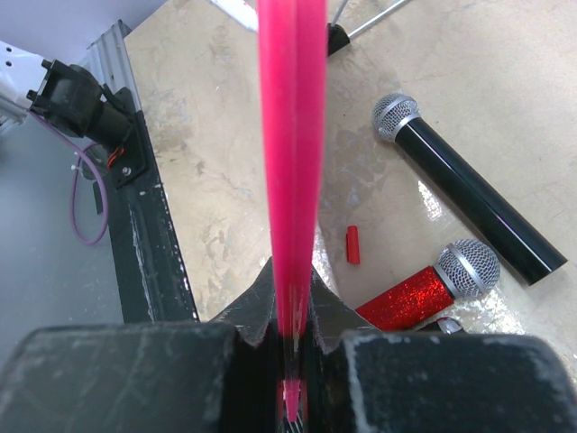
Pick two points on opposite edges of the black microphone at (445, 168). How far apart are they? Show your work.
Actual span ≈ 22.2 cm
Edge pixels: (380, 100), (547, 274)
Span in the image = √((547 - 380)² + (274 - 100)²) = 241 px
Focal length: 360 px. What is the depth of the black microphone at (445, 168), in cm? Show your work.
Depth = focal length × actual span / span in the image = 360 × 22.2 / 241 = 33.2 cm
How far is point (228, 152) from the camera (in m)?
0.500
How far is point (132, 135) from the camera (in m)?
0.587
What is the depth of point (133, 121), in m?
0.602
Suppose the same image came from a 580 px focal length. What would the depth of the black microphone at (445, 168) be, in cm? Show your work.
Depth = focal length × actual span / span in the image = 580 × 22.2 / 241 = 53.4 cm
